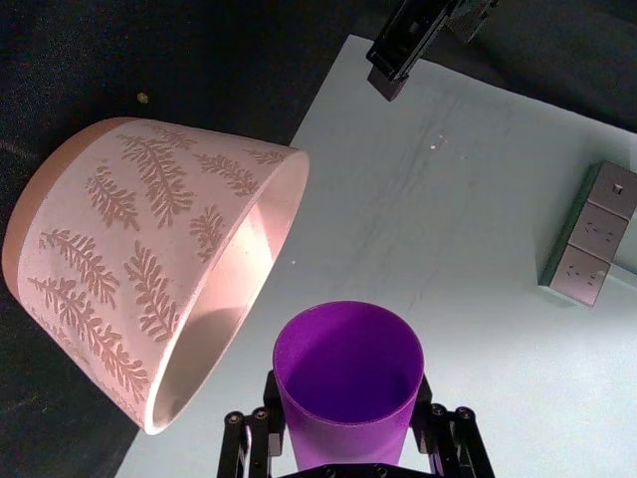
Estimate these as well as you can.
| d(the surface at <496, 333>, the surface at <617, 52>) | 52 cm |
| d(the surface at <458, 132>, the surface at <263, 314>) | 52 cm |
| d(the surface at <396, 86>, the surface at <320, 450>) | 18 cm |
